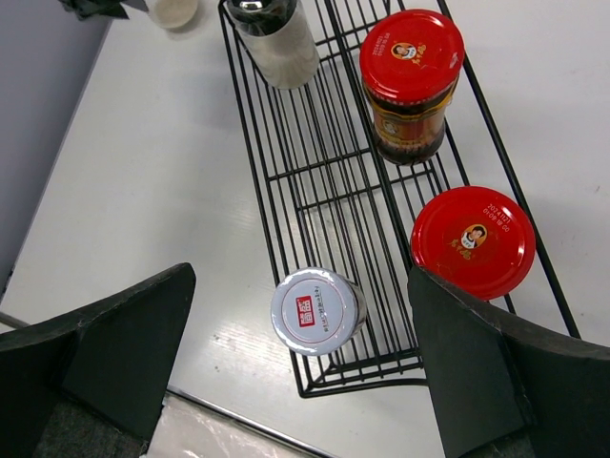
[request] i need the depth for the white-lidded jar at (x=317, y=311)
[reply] Around 10.2 in
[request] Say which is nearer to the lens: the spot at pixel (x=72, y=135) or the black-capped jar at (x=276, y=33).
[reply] The black-capped jar at (x=276, y=33)
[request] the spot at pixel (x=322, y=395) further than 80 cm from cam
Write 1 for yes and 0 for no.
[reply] 0
